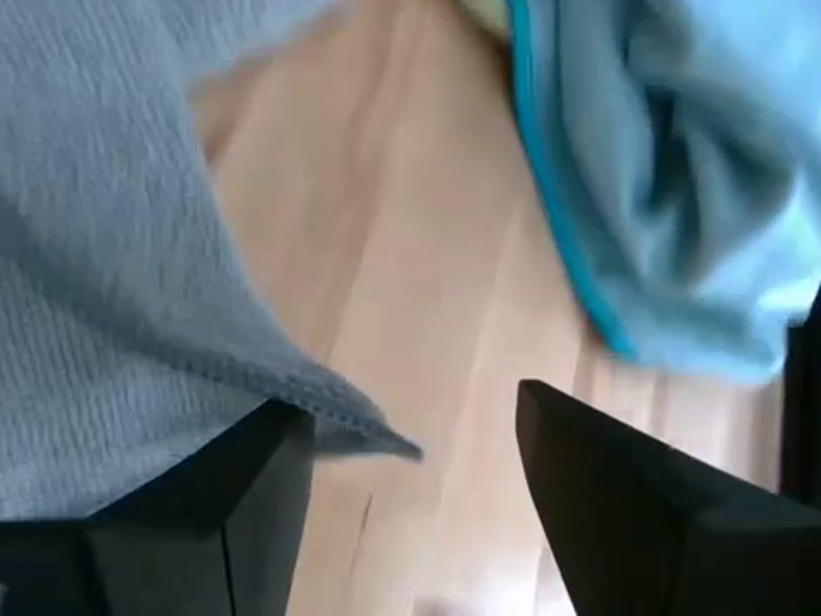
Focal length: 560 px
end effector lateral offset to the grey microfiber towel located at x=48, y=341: left: 77 mm
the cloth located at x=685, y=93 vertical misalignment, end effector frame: up: 60 mm
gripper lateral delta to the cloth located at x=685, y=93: right: 105 mm
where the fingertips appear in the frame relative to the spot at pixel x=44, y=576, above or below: above
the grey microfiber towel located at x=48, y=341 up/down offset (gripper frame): up: 10 mm
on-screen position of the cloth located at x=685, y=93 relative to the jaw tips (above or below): above
